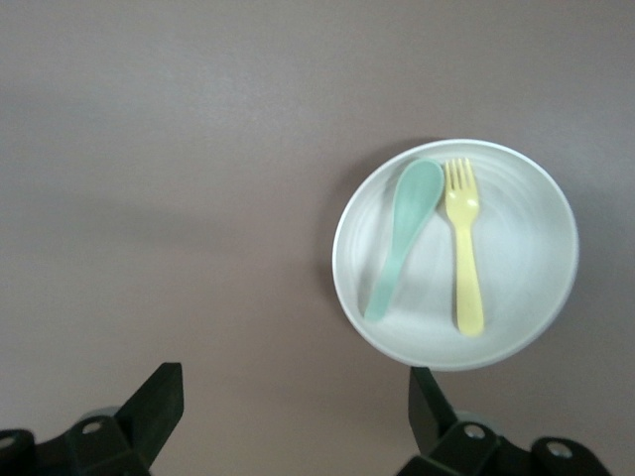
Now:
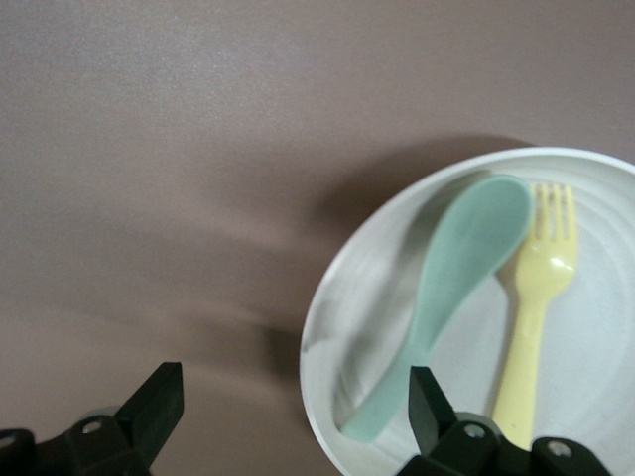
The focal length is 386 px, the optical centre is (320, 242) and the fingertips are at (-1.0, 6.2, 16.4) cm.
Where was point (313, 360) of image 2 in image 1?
[341, 277]
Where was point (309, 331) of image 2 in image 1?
[335, 261]
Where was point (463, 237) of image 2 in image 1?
[409, 196]
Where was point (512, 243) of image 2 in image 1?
[437, 195]
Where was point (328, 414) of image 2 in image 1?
[355, 307]
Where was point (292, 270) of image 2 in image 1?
[323, 228]
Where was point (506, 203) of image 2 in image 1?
[428, 173]
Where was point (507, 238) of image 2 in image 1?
[433, 193]
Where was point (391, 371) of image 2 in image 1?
[383, 273]
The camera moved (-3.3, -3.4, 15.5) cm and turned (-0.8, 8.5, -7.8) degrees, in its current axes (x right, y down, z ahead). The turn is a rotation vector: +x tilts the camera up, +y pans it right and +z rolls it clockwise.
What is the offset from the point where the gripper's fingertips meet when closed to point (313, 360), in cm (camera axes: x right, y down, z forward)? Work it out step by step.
In image 1: (341, 277)
Lens distortion: small
Without the rotation = (341, 277) rotated by (0.8, -8.5, 7.8) degrees = (279, 270)
Shift in y = 270 - 360 = -90 px
Pixels from centre = 270 - 242 = 28 px
Depth = (focal length × move down - pixels from centre × move ahead) / shift = (386 × (-3.4) - 28 × 15.5) / (-90) = (-1312.4 - 434) / (-90) = -1746.4 / (-90) = 19.4 cm
Right of the camera = (x - centre x) × depth / focal length = (313 - 320) × 19.4 / 386 = -0.4 cm
Down from the camera = (y - centre y) × depth / focal length = (360 - 242) × 19.4 / 386 = 5.9 cm
From the fingertips = (right, down, depth) - fingertips = (-0.4, 5.9, 19.4) - (-1.0, 6.2, 16.4) = (0.6, -0.3, 3.0) cm
Between the fingers? no
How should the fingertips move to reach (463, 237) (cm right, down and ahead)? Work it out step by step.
In image 1: (409, 196)
Lens distortion: small
Without the rotation = (409, 196) rotated by (0.8, -8.5, 7.8) degrees = (356, 200)
Shift in x = 356 - 463 = -107 px
Pixels from centre = 356 - 320 = 36 px
Depth = (focal length × move right - pixels from centre × move ahead) / shift = (386 × (-3.3) - 36 × 15.5) / (-107) = (-1273.8 - 558) / (-107) = -1831.8 / (-107) = 17.1 cm
Right of the camera = (x - centre x) × depth / focal length = (463 - 320) × 17.1 / 386 = 6.3 cm
Down from the camera = (y - centre y) × depth / focal length = (237 - 242) × 17.1 / 386 = -0.2 cm
From the fingertips = (right, down, depth) - fingertips = (6.3, -0.2, 17.1) - (-1.0, 6.2, 16.4) = (7.3, -6.4, 0.7) cm
Between the fingers? no
